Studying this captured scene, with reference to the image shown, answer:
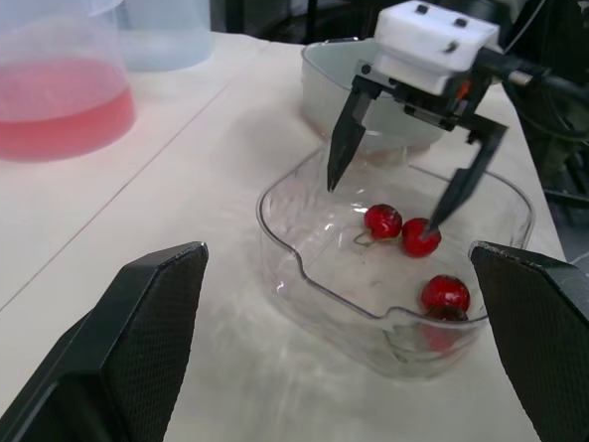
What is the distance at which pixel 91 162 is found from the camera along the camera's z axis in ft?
1.300

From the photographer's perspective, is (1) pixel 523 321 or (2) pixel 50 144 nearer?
(1) pixel 523 321

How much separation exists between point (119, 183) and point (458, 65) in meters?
0.316

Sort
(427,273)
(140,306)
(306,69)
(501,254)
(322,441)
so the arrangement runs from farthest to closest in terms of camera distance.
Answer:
(306,69), (427,273), (322,441), (501,254), (140,306)

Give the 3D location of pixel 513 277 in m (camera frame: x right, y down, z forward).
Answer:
(0.046, 0.012, 0.081)

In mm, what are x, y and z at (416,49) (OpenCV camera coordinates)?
(51, -72, 163)

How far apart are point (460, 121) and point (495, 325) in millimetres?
172

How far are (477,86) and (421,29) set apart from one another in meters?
0.059

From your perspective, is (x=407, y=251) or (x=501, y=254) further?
(x=407, y=251)

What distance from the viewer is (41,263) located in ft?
0.953

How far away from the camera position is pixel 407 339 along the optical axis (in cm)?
24.8

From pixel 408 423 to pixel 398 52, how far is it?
0.195 metres

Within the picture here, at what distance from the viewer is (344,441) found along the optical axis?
208mm

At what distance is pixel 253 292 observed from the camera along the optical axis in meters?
0.279

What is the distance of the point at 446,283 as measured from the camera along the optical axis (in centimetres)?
26.7

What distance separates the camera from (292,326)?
0.261 m

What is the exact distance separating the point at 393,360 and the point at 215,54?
22.18 inches

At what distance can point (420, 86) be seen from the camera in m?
0.176

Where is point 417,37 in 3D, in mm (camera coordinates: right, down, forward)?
(51, -76, 161)

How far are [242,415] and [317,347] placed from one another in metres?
0.062

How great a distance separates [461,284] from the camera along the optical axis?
268 millimetres

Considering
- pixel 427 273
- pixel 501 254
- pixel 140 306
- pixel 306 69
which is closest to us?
pixel 140 306

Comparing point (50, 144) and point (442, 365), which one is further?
point (50, 144)
